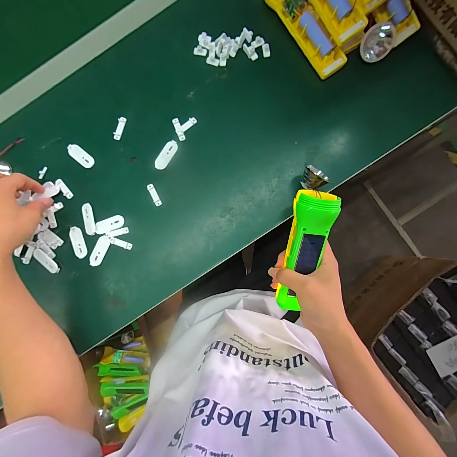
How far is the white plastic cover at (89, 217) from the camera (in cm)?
35.2
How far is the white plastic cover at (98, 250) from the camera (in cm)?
34.9
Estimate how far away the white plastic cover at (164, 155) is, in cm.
35.7
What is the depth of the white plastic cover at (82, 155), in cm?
35.8
